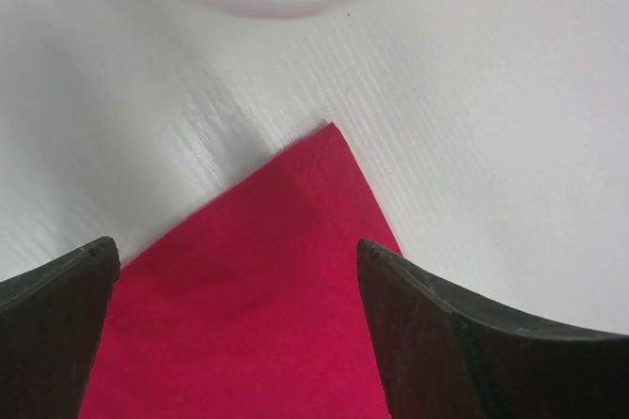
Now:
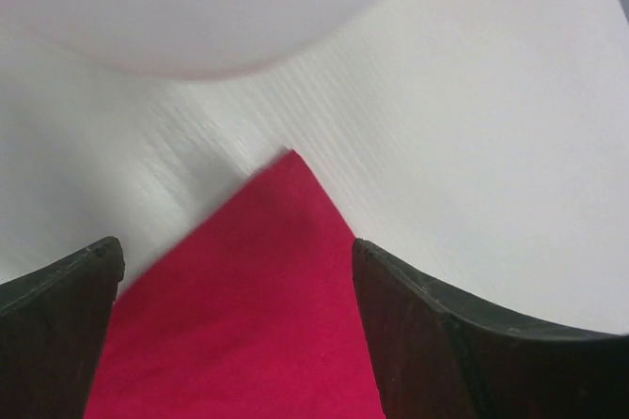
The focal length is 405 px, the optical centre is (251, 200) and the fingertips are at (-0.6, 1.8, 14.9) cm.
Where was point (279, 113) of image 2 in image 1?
[323, 86]
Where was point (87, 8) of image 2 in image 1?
out of view
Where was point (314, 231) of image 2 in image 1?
[342, 205]
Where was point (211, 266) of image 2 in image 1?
[235, 229]
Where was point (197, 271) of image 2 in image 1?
[221, 234]
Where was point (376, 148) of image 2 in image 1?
[415, 131]
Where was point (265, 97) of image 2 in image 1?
[311, 68]
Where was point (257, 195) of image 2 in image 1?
[291, 165]
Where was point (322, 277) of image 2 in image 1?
[345, 251]
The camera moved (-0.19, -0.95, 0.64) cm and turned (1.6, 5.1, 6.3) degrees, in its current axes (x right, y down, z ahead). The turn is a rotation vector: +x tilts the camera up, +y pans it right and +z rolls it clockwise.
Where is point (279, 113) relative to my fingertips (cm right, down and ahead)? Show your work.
Match in image 1: (323, 86)
Lens distortion: small
Without the rotation = (323, 86) rotated by (-1.6, -5.1, -6.3) degrees = (274, 94)
Parallax in y = 94 - 113 = -19 px
Pixels from centre = 94 - 200 = -106 px
Depth = (focal length × move down - pixels from centre × move ahead) / parallax = (405 × (-0.95) - (-106) × 0.64) / (-19) = (-384.75 - (-67.84)) / (-19) = -316.91 / (-19) = 16.7 cm
Right of the camera = (x - centre x) × depth / focal length = (279 - 251) × 16.7 / 405 = 1.2 cm
Down from the camera = (y - centre y) × depth / focal length = (113 - 200) × 16.7 / 405 = -3.6 cm
From the fingertips = (right, down, depth) - fingertips = (1.2, -3.6, 16.7) - (-0.6, 1.8, 14.9) = (1.8, -5.4, 1.8) cm
If I closed now, would that point be between the fingertips? no
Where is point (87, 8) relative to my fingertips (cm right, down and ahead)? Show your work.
Match in image 1: out of view, so can't triangulate
Depth ≈ 14.0 cm
Right of the camera = (x - centre x) × depth / focal length = (87 - 251) × 14.0 / 405 = -5.7 cm
Down from the camera = (y - centre y) × depth / focal length = (8 - 200) × 14.0 / 405 = -6.6 cm
From the fingertips = (right, down, depth) - fingertips = (-5.7, -6.6, 14.0) - (-0.6, 1.8, 14.9) = (-5.1, -8.4, -0.9) cm
If I closed now, would that point be between the fingertips? no
